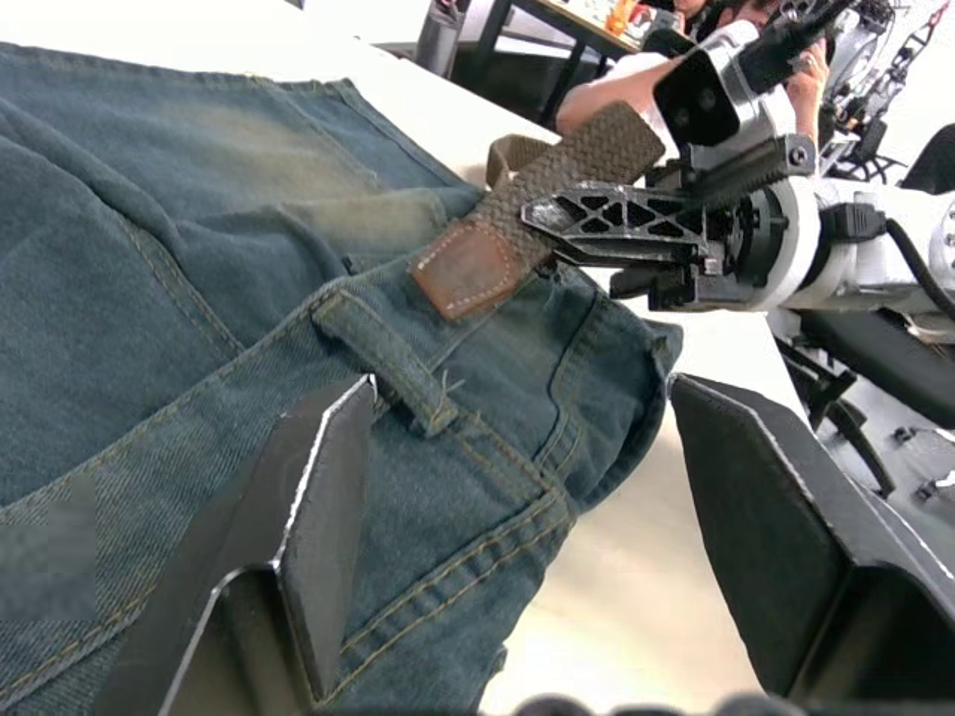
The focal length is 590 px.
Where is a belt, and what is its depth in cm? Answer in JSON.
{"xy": [475, 264], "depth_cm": 23.5}
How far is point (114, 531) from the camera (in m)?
0.149
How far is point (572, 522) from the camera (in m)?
0.224
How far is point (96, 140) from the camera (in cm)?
27.4
